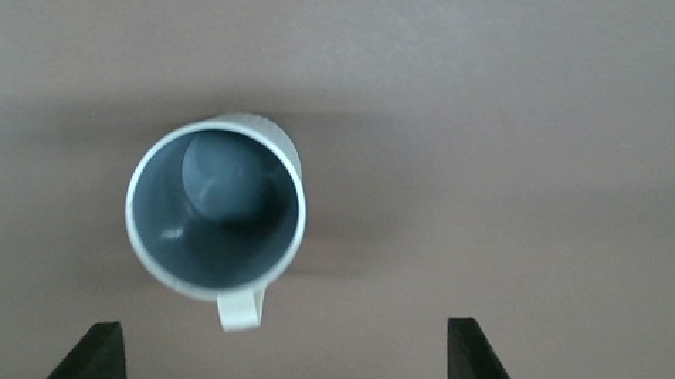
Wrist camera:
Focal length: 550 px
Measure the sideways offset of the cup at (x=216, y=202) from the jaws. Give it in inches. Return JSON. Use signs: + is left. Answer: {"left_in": 2.1}
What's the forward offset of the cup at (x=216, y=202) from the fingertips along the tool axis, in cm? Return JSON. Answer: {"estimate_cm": 18.0}
